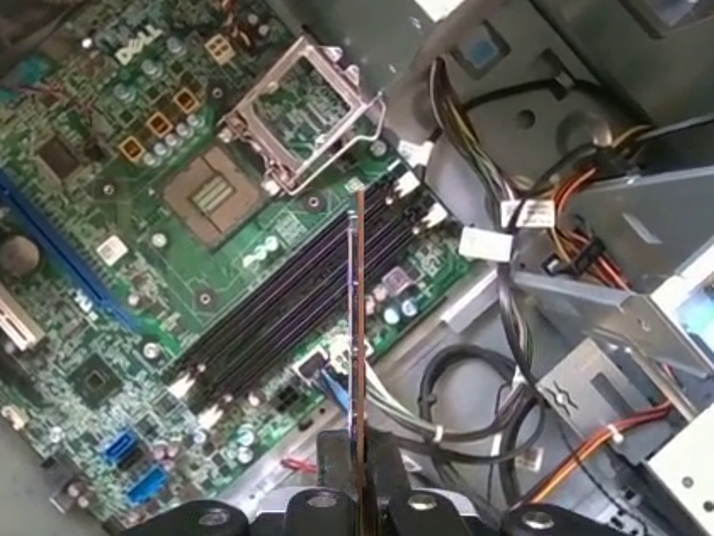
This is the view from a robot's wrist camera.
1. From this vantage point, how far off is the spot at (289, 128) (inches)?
Roughly 13.4 inches.
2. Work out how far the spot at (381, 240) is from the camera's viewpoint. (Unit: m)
The camera is 0.342 meters from the spot at (381, 240).
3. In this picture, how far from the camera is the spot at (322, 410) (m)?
Maybe 0.360 meters.
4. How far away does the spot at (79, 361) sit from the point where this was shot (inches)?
Its depth is about 13.4 inches.
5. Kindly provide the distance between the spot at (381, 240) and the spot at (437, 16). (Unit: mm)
Somewhere around 152 millimeters.
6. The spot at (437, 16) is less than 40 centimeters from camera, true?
Yes.
